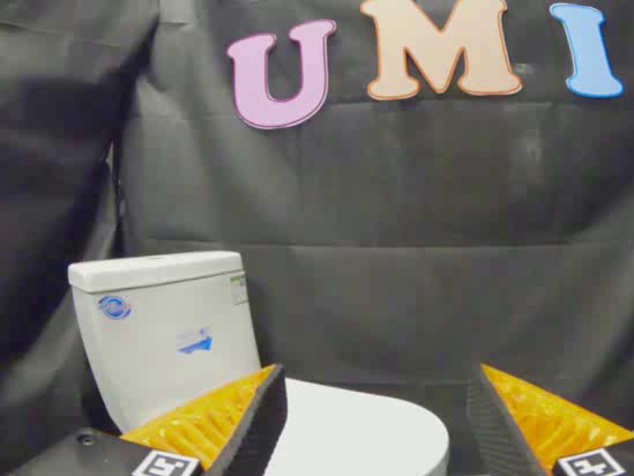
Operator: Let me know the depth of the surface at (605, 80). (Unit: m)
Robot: About 0.580 meters
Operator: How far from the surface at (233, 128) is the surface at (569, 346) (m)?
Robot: About 0.996 meters
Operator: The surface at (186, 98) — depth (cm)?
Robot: About 93.3 centimeters
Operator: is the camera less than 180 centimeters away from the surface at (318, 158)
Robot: Yes
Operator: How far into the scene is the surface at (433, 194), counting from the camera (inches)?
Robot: About 29.5 inches
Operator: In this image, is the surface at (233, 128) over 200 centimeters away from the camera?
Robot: No
